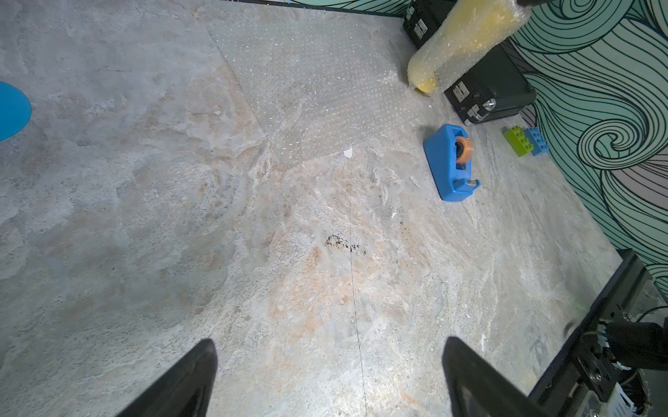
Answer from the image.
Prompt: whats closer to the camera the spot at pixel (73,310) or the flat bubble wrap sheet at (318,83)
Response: the spot at pixel (73,310)

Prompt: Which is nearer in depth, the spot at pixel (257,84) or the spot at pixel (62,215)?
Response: the spot at pixel (62,215)

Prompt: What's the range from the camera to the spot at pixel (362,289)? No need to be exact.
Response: 29 cm

